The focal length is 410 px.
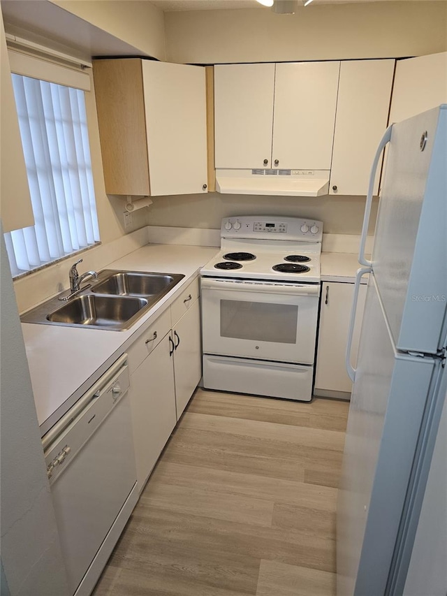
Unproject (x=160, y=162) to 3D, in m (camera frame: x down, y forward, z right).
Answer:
(-0.85, 2.60, -0.40)

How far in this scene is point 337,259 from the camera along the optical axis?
288 centimetres

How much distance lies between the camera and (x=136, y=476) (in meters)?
1.92

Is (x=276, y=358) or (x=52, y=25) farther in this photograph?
(x=276, y=358)

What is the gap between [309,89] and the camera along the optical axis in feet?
8.27

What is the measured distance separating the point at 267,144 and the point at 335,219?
749mm

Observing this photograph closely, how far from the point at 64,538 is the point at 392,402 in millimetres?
1101

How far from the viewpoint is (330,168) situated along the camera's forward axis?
264 centimetres

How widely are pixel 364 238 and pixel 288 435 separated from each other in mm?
1513

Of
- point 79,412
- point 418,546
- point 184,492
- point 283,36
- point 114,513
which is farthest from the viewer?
point 283,36

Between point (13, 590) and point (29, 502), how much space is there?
19 cm

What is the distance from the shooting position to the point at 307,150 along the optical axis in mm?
2635

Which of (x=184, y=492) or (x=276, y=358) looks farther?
(x=276, y=358)

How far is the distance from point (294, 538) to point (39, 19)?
2.46 m

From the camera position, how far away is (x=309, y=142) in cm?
262

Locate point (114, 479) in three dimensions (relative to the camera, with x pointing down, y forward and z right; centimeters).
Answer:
(74, 167, -44)

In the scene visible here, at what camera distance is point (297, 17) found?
250cm

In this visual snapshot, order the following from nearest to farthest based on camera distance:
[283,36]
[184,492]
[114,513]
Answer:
[114,513]
[184,492]
[283,36]

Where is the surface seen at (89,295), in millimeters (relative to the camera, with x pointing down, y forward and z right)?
(-11, 2178, -710)

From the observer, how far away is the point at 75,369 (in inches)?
56.4

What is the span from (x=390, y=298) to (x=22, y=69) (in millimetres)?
1800

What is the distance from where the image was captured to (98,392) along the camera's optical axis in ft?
4.79

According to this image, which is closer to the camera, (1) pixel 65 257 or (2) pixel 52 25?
(2) pixel 52 25
